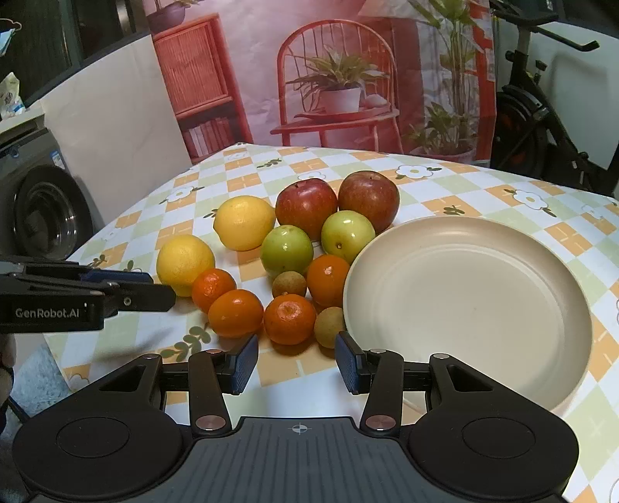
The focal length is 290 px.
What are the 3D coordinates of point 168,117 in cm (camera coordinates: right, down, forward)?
(-53.3, -63.0, 98.2)

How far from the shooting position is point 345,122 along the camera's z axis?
2.877 feet

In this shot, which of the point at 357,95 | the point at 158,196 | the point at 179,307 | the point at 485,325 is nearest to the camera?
the point at 485,325

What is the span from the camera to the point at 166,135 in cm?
102.7

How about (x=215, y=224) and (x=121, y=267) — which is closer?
(x=215, y=224)

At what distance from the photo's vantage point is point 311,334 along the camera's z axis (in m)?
0.199

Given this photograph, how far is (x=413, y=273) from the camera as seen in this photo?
22.9 cm

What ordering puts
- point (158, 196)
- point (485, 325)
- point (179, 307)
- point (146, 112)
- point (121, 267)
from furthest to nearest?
point (146, 112) > point (158, 196) > point (121, 267) > point (179, 307) > point (485, 325)

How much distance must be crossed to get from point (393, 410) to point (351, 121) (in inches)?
39.05

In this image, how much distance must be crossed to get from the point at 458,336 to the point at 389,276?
0.076 meters

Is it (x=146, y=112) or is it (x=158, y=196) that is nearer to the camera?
(x=158, y=196)

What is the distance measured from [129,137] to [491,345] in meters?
1.341

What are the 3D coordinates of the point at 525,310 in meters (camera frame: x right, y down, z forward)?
(0.178, 0.032, 0.172)

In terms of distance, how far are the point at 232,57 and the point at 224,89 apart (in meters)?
0.107

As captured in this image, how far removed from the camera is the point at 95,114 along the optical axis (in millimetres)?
874

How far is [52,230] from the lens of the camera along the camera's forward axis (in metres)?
0.912

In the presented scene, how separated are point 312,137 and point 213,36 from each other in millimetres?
476

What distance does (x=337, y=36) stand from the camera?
680mm

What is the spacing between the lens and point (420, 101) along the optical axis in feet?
2.819

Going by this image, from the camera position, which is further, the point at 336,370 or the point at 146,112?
the point at 146,112

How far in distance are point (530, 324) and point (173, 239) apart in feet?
1.029

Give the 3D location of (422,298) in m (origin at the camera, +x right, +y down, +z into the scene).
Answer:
(0.097, 0.022, 0.208)

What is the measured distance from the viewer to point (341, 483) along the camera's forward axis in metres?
0.040
